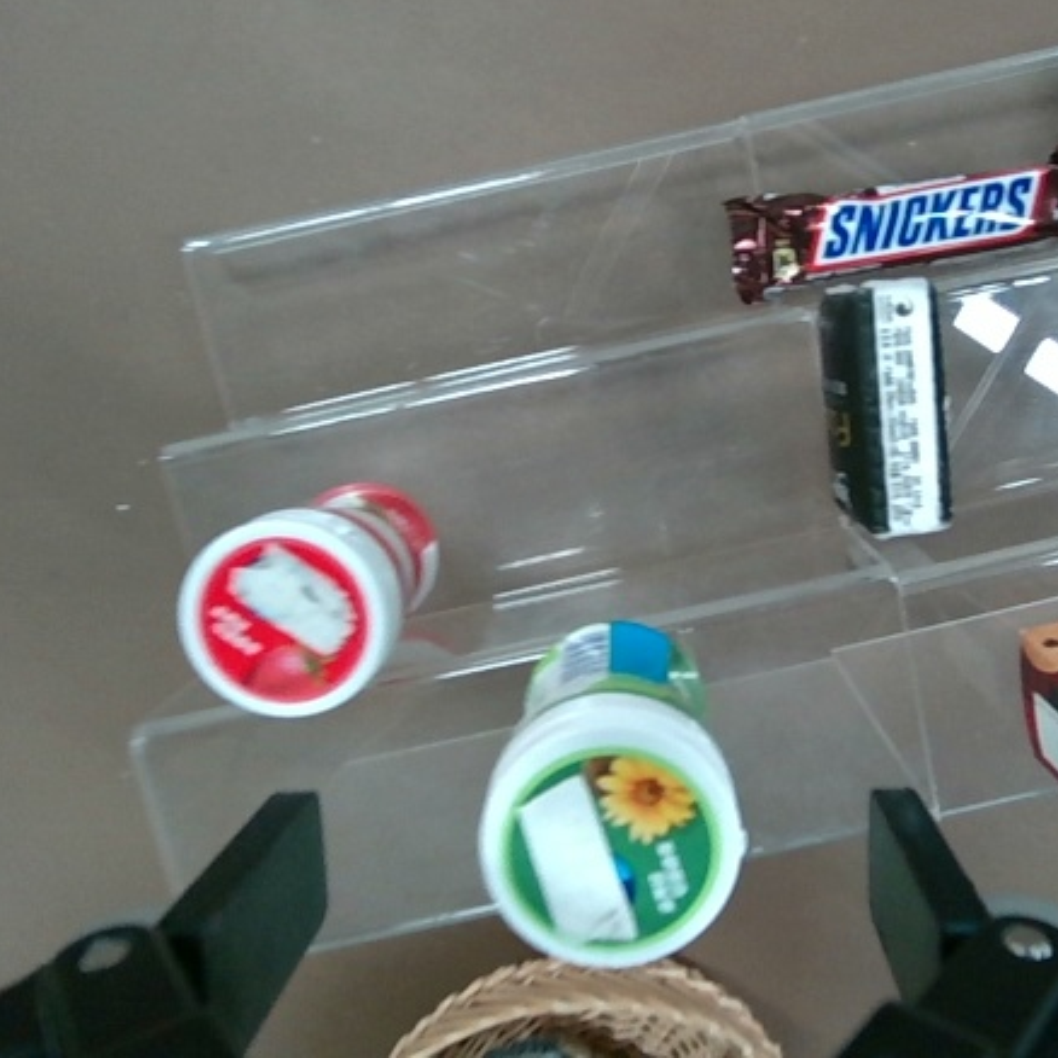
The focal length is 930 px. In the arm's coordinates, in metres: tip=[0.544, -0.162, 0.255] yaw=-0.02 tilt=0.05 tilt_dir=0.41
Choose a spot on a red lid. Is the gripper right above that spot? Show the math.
Red lid: pixel (291, 609)
Going straight down, the gripper lands at: (605, 712)
Offset right in the picture: about -0.083 m
Offset up in the picture: about 0.011 m
Picture right, in the arm's axes = (cos(yaw), sin(yaw)) = (cos(-0.02), sin(-0.02)) = (1.000, -0.020)
Picture up, in the arm's axes = (-sin(yaw), cos(yaw)) = (0.020, 1.000)
Move = offset right * picture right + offset up * picture up = -0.083 * (1.000, -0.020) + 0.011 * (0.020, 1.000) = (-0.083, 0.013) m
New position = tip + move = (0.544, -0.162) + (-0.083, 0.013) = (0.461, -0.149) m
Distance to move = sqrt((-0.083)^2 + 0.013^2) = 0.084 m
Lined up (within 0.02 m)? 0.084 >= 0.02, so no
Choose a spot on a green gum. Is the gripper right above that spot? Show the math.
Green gum: pixel (612, 832)
Going straight down, the gripper lands at: (605, 712)
Offset right in the picture: about 0.000 m
Offset up in the picture: about -0.022 m
Picture right, in the arm's axes = (cos(yaw), sin(yaw)) = (cos(-0.02), sin(-0.02)) = (1.000, -0.020)
Picture up, in the arm's axes = (-sin(yaw), cos(yaw)) = (0.020, 1.000)
Move = offset right * picture right + offset up * picture up = 0.000 * (1.000, -0.020) + (-0.022) * (0.020, 1.000) = (0.000, -0.022) m
New position = tip + move = (0.544, -0.162) + (0.000, -0.022) = (0.544, -0.184) m
Distance to move = sqrt(0.000^2 + (-0.022)^2) = 0.022 m
Lined up (within 0.02 m)? 0.022 >= 0.02, so no
